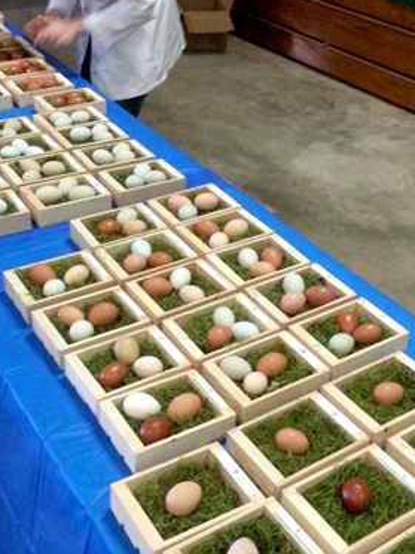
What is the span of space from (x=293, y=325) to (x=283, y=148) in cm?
289

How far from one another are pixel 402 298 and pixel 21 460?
79.6 inches

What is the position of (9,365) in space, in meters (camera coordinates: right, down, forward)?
(-0.39, 0.17, 1.46)

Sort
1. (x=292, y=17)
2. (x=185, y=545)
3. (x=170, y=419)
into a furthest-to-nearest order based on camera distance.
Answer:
(x=292, y=17)
(x=170, y=419)
(x=185, y=545)

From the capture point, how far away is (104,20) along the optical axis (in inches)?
99.1

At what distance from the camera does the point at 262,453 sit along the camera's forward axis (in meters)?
1.24

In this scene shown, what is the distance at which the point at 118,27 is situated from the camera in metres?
2.54

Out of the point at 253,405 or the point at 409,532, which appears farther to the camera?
the point at 253,405

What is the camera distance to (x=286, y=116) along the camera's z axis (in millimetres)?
4683

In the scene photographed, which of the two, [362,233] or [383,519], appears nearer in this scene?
[383,519]

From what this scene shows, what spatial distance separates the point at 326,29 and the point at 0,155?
3.73m

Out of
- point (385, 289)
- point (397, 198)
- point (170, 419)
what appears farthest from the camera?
point (397, 198)

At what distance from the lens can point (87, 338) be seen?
147 cm

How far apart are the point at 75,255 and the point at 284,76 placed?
13.0 feet

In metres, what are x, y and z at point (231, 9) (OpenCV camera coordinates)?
(0.19, -2.18, 6.00)

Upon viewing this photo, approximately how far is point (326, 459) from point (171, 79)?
4302 mm

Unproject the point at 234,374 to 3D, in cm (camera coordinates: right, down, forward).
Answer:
(5, 18, 140)

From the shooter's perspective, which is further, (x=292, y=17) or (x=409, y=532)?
(x=292, y=17)

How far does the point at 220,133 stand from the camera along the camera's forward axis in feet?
14.5

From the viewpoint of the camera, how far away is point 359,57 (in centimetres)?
504

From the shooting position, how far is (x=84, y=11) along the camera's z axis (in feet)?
8.99

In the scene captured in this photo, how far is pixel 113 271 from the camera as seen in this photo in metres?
1.65

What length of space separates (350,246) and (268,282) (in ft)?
5.95
